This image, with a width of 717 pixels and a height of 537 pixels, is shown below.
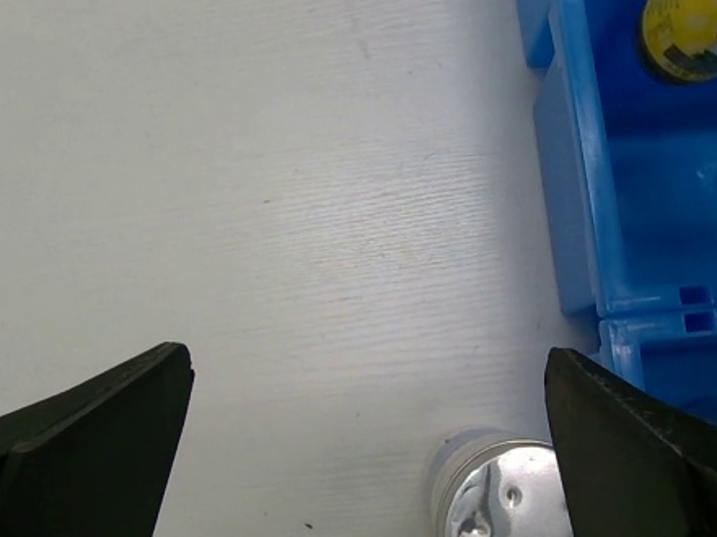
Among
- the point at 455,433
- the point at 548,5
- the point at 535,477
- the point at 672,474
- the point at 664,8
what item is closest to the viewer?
the point at 672,474

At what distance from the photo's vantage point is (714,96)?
35.8 cm

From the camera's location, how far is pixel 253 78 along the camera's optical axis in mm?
393

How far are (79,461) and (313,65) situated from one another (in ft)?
1.082

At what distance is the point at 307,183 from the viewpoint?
377mm

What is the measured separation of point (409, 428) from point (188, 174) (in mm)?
195

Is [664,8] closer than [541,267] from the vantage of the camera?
Yes

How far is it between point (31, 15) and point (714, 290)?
16.44 inches

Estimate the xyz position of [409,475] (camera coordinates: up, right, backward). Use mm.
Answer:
(-112, 28, -341)

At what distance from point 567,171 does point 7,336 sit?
1.051 ft

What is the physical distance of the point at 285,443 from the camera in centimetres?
34.9

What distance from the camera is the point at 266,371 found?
0.358 metres

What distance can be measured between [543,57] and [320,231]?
160 mm

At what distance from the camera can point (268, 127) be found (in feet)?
1.265

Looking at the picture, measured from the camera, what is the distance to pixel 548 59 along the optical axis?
36.1cm

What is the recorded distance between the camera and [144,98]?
0.395 meters

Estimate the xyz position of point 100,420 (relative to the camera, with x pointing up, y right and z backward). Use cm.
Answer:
(-2.5, -4.3, -10.7)

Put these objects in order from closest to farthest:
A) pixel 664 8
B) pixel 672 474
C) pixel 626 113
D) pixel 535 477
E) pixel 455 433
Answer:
1. pixel 672 474
2. pixel 535 477
3. pixel 664 8
4. pixel 455 433
5. pixel 626 113

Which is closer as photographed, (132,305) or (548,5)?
(548,5)

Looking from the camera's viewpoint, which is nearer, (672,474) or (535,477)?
(672,474)

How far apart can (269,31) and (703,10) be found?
0.847ft

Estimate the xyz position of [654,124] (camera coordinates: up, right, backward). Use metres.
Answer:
(0.084, 0.172, -0.366)

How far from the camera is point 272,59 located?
39.4 centimetres
